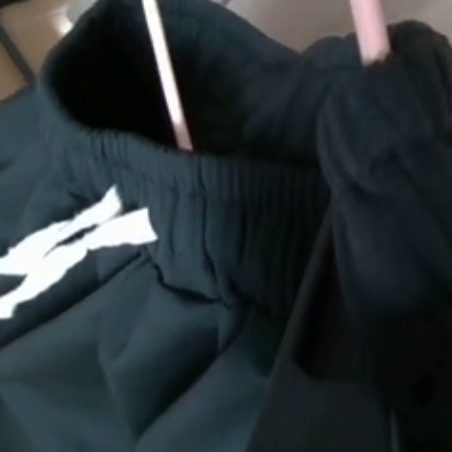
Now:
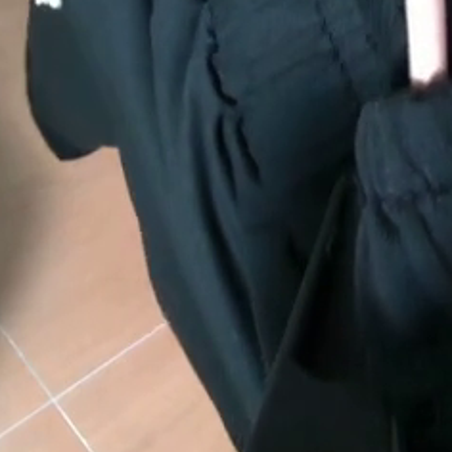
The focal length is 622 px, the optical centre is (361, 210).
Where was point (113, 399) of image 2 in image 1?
out of view
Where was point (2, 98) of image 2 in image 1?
out of view
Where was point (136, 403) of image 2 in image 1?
out of view
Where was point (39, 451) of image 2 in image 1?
out of view
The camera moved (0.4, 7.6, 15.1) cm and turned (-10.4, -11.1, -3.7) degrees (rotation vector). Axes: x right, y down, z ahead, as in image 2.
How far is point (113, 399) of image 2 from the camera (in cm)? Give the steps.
Match in image 1: out of view, so can't triangulate
Depth ≈ 103.0 cm
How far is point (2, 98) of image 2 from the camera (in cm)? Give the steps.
Match in image 1: out of view, so can't triangulate
Depth ≈ 97.5 cm
